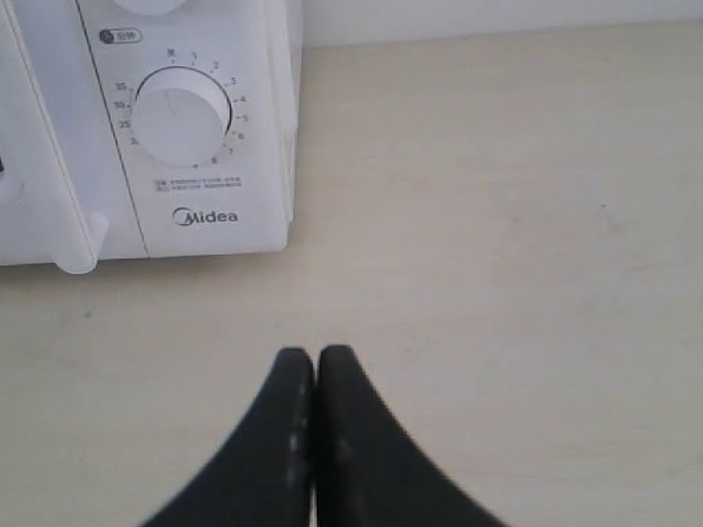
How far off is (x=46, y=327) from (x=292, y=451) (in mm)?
331

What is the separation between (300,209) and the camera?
1.460 ft

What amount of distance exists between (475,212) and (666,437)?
0.17 metres

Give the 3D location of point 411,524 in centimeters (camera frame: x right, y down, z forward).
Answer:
(0.6, 2.5, 7.0)

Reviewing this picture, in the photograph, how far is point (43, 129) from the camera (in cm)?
29.8

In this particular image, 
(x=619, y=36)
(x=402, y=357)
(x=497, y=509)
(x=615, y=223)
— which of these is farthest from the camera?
(x=619, y=36)

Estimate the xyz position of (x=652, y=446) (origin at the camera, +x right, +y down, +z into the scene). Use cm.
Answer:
(12.5, 7.6, 30.1)

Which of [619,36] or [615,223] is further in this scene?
[619,36]

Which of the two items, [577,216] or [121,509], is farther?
[577,216]

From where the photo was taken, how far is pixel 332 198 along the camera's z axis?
17.83 inches

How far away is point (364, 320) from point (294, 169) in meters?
0.14

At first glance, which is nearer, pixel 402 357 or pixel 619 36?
pixel 402 357

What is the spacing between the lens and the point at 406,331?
357mm

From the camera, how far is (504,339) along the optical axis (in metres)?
0.35

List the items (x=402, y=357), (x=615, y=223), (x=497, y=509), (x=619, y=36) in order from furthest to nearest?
(x=619, y=36)
(x=615, y=223)
(x=402, y=357)
(x=497, y=509)

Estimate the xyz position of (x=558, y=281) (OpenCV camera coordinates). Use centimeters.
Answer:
(11.2, 0.9, 38.0)

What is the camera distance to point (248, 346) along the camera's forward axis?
13.97 inches

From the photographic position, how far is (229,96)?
0.32m

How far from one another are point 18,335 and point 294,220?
0.17 meters

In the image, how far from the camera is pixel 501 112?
1.733 ft

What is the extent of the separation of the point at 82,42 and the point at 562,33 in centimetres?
47.9

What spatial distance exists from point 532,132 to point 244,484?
467 mm

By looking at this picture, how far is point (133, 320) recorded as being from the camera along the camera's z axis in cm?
37.5
